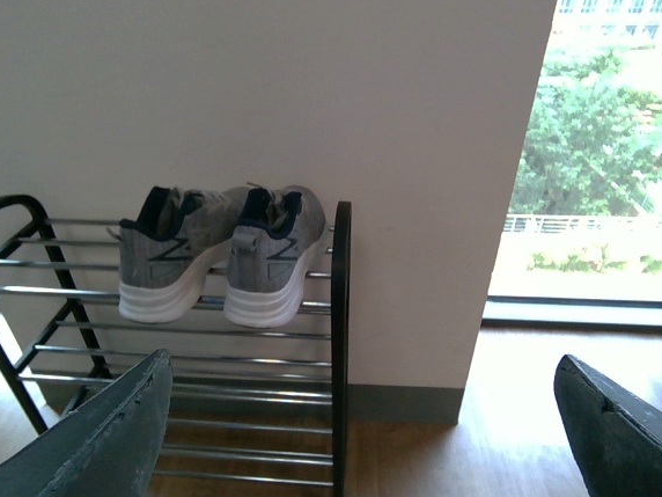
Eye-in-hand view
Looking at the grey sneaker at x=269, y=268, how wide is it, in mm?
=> Roughly 82 mm
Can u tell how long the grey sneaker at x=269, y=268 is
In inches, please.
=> Roughly 6.0 in
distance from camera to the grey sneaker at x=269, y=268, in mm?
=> Roughly 446 mm
